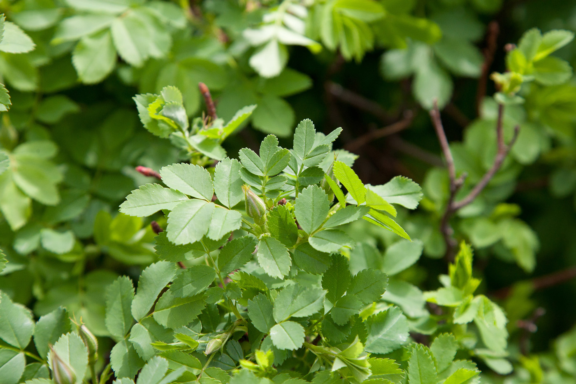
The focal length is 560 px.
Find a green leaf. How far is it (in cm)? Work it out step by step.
Position in the image: (151, 200)
Edges: (119, 205), (184, 194)
Size in the image = sqrt((184 - 119)^2 + (205 - 194)^2) = 66 px
Real size ≈ 2.5 cm
Depth = focal length * real size / size in the image = 560 * 2.5 / 66 = 21.2 cm
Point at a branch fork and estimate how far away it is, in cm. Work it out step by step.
Position in the image: (462, 178)
Edges: (446, 257), (499, 104)
Size in the image = sqrt((499 - 446)^2 + (257 - 104)^2) = 162 px
Real size ≈ 10.2 cm
Depth = focal length * real size / size in the image = 560 * 10.2 / 162 = 35.3 cm
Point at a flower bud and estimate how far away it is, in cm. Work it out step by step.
Position in the image: (254, 205)
Edges: (245, 185), (263, 224)
Size in the image = sqrt((263 - 245)^2 + (224 - 185)^2) = 43 px
Real size ≈ 1.7 cm
Depth = focal length * real size / size in the image = 560 * 1.7 / 43 = 22.1 cm
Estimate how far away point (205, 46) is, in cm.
36.9
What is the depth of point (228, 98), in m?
0.37
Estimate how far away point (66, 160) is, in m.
0.37
